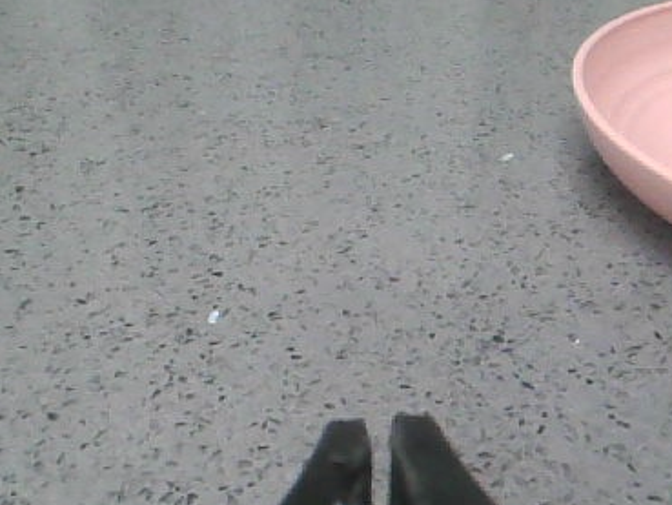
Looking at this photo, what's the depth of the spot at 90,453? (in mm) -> approximately 179 millimeters
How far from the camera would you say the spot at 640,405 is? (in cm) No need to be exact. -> approximately 19 centimeters
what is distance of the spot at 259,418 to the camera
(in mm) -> approximately 187 millimeters
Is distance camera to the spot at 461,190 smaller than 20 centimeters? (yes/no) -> no
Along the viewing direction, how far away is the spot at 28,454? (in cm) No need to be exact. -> approximately 18 centimeters
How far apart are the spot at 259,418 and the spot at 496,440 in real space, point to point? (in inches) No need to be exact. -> approximately 2 inches
